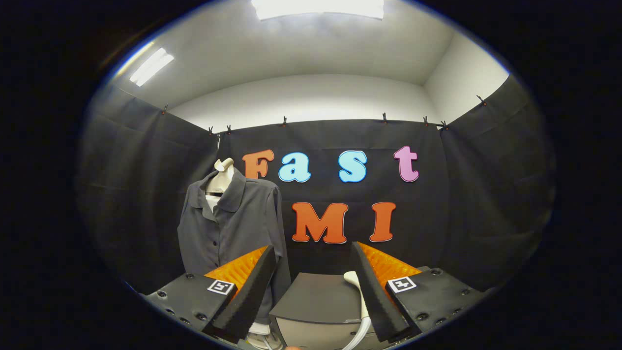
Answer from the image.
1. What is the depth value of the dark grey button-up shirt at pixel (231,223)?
42.0 centimeters
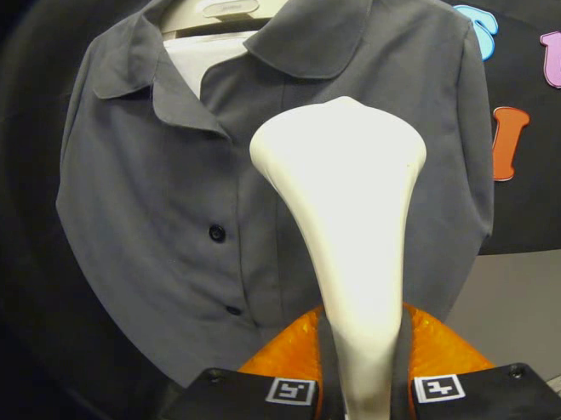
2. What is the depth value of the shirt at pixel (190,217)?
22.8 centimeters
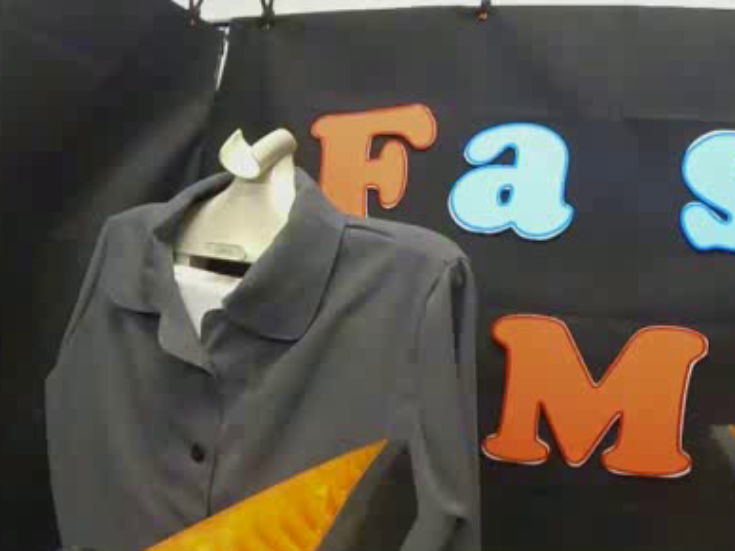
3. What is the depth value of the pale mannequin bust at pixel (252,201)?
56.3 centimeters
